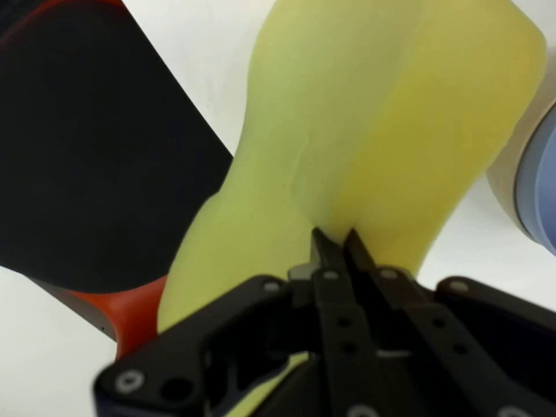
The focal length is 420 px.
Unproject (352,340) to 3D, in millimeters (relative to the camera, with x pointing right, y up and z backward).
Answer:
(16, -28, -91)

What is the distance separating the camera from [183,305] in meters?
0.215

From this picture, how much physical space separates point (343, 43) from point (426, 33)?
0.122 feet

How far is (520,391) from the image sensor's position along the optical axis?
7.6 cm

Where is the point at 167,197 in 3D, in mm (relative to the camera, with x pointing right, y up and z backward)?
(-173, 18, -655)

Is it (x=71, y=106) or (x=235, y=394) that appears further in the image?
(x=71, y=106)

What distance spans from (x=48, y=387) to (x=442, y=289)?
37.01 inches

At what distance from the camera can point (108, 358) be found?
32.51 inches

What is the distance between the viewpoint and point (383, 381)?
78 millimetres

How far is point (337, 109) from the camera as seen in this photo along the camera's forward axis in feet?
0.537

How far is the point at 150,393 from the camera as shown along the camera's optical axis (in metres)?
0.082

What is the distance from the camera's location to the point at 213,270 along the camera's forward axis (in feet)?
0.687

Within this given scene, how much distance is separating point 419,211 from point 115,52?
1.619 feet

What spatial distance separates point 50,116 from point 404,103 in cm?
54.5

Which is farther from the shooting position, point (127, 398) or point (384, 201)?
point (384, 201)

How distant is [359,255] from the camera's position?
0.144m

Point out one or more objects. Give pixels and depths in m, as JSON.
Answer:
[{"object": "cloth", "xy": [445, 127], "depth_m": 0.152}]

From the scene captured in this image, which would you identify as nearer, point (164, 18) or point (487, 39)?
point (487, 39)
